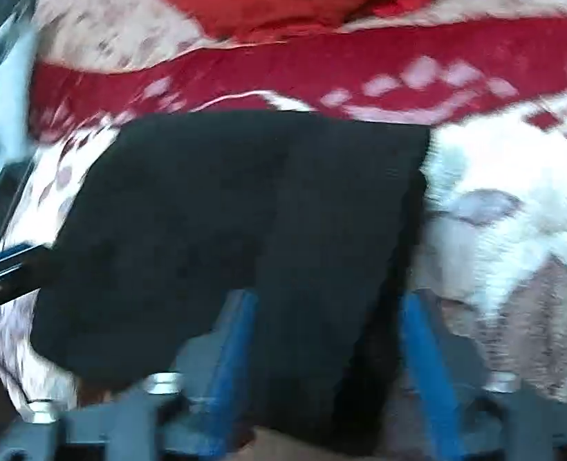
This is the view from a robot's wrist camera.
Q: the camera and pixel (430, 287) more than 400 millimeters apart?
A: no
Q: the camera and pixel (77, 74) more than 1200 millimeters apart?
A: no
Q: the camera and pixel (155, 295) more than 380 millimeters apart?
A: no
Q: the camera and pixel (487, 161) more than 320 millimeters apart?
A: no
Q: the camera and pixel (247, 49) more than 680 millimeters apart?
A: no
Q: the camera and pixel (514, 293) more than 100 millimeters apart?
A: yes
